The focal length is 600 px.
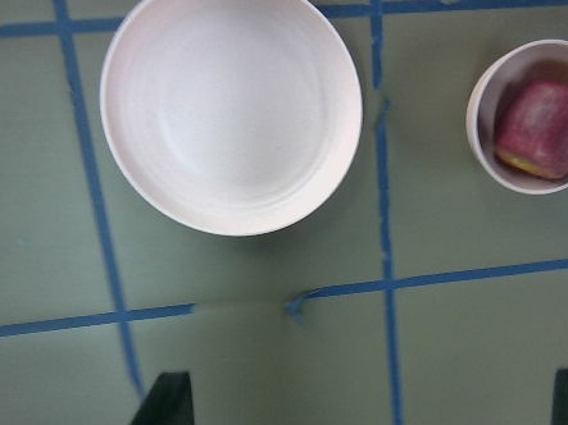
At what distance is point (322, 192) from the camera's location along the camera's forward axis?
0.50m

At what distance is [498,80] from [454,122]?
0.05 metres

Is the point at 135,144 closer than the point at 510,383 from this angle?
Yes

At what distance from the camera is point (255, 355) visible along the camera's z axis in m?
0.55

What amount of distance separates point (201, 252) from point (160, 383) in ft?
1.26

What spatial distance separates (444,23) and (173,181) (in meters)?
0.26

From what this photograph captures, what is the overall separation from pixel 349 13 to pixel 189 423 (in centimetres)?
40.6

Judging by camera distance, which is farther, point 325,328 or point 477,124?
point 325,328

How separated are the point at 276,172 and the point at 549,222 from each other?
25.9cm

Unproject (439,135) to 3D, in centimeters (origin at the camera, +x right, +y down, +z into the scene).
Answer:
(13.4, -6.7, 51.4)

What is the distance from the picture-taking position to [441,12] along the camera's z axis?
48.9cm

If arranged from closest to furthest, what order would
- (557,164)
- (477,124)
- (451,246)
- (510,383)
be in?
1. (557,164)
2. (477,124)
3. (451,246)
4. (510,383)

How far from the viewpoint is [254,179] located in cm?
50.3

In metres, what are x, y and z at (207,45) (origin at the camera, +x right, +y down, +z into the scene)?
(-0.059, -0.128, 0.474)

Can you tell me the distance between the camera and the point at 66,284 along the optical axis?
518mm

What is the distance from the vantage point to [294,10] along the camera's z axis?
0.46m

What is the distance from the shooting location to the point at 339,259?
532mm

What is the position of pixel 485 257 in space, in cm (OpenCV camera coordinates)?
(18.7, 4.2, 54.4)

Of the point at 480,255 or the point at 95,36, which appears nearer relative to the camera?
the point at 95,36

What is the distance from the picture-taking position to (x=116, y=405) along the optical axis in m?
0.55

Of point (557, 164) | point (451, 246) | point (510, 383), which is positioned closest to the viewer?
point (557, 164)

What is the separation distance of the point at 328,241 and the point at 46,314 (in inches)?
9.79

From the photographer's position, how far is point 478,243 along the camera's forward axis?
540 mm
